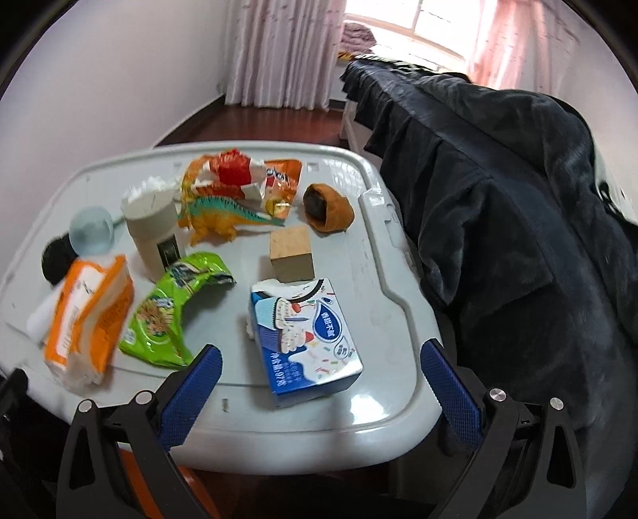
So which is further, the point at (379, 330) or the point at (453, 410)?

point at (379, 330)

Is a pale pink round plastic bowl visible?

no

